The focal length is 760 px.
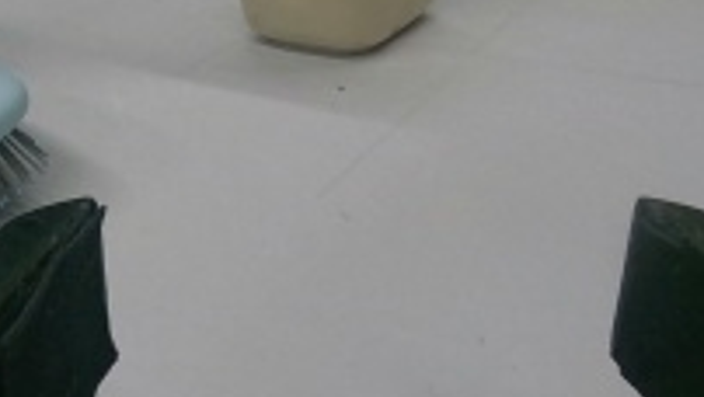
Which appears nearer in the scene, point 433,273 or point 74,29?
point 433,273

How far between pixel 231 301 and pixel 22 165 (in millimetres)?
108

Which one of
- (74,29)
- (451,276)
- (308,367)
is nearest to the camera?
(308,367)

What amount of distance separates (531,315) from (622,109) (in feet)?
0.419

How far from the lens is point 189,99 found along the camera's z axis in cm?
33.5

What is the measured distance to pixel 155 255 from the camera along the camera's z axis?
0.239 m

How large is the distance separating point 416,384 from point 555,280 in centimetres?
5.6

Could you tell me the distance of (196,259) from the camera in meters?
0.236

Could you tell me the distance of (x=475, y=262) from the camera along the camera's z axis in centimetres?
22.7

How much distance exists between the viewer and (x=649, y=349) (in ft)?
0.316

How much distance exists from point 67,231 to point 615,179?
0.209m

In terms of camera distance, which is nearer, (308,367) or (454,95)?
(308,367)

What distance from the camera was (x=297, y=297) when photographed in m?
0.218

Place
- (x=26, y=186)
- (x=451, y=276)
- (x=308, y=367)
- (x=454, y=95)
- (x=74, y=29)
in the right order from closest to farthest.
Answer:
(x=308, y=367)
(x=451, y=276)
(x=26, y=186)
(x=454, y=95)
(x=74, y=29)

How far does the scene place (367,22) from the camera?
13.69 inches

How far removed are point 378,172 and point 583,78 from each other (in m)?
0.109

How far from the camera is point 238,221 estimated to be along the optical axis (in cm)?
25.2

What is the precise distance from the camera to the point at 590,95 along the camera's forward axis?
0.312m

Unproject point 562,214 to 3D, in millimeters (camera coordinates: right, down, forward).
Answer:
(66, 5, 245)

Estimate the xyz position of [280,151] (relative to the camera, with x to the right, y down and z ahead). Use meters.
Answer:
(-0.028, -0.018, 0.292)

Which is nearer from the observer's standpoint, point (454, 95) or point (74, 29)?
point (454, 95)

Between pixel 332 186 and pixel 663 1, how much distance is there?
228 millimetres

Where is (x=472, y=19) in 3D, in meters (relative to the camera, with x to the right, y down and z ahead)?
(0.060, -0.091, 0.394)
